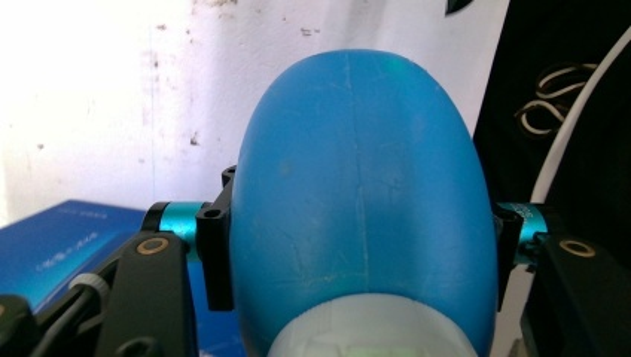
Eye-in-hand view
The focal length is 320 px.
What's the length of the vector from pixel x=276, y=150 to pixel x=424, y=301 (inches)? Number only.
1.7
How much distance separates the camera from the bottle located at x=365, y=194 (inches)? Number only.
2.6
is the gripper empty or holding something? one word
holding
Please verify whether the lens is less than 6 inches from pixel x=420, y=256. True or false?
true
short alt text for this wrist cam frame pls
Gripper holding a rounded blue object
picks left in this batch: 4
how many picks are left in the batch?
4 picks
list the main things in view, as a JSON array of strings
["blue rounded object with whitish end", "black gripper fingers", "blue box or book", "white surface", "pale cable"]
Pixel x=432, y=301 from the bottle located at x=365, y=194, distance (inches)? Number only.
1.0
